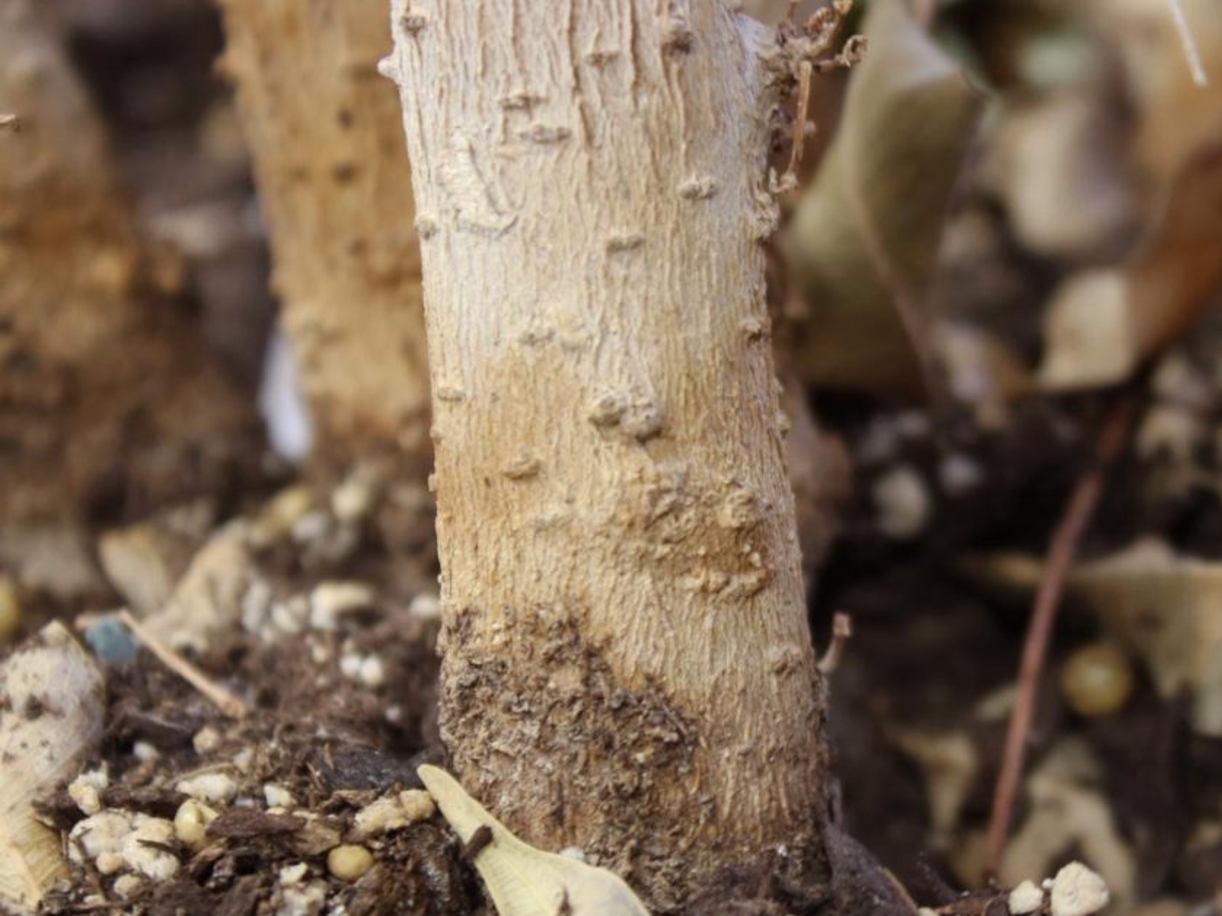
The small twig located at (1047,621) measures 0.2 cm across.
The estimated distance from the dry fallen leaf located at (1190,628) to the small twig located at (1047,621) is 1.4 cm.
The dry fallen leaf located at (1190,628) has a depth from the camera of 24.3 cm.
